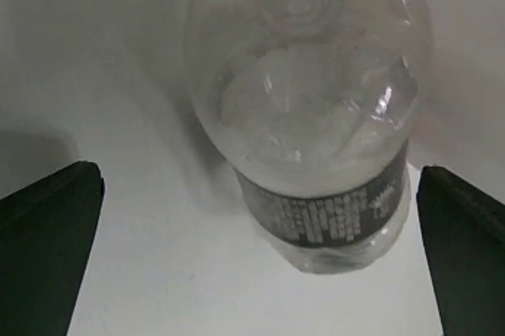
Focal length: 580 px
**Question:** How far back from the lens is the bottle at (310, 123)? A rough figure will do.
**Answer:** About 13 centimetres.

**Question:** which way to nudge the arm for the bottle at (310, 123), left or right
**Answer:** Right.

